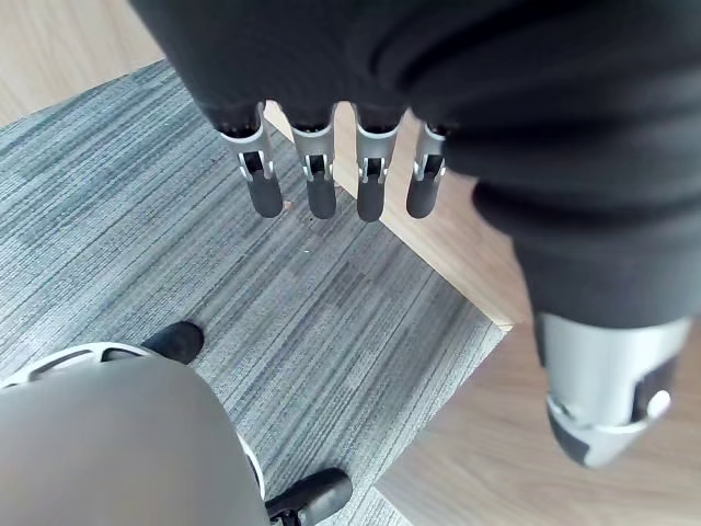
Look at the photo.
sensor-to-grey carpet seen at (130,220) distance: 55.1 cm.
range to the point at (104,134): 56.4 cm.
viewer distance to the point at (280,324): 59.7 cm.
